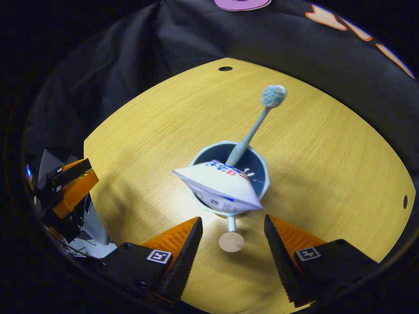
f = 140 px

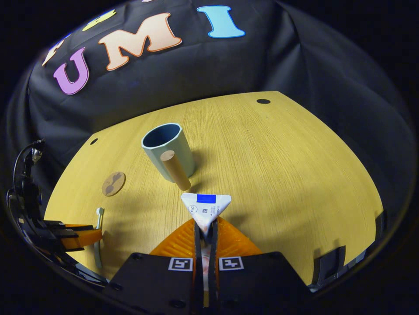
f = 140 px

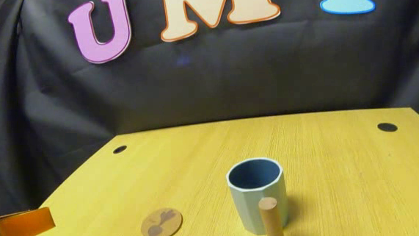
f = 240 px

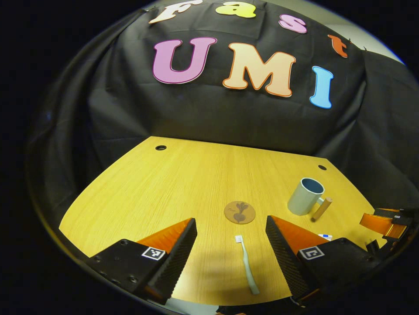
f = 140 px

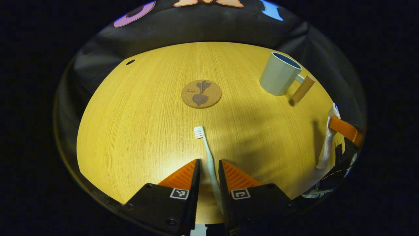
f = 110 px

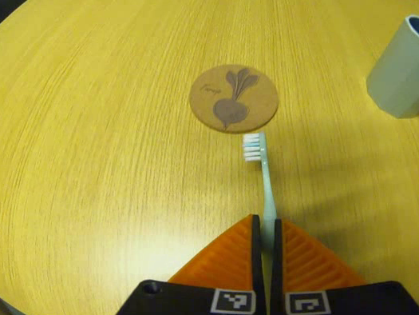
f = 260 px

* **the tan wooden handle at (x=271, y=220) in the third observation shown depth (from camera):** 0.238 m
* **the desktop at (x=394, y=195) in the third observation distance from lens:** 0.270 m
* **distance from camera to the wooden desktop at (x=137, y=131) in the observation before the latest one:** 0.168 m
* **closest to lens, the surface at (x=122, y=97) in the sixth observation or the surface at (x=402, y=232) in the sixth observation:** the surface at (x=402, y=232) in the sixth observation
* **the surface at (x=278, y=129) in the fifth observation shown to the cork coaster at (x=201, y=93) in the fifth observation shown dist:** 0.179 m
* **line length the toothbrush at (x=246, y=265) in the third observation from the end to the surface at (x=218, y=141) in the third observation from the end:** 0.618 m
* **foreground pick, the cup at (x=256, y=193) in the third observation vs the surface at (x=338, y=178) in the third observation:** the cup at (x=256, y=193) in the third observation
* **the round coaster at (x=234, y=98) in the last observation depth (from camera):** 0.230 m
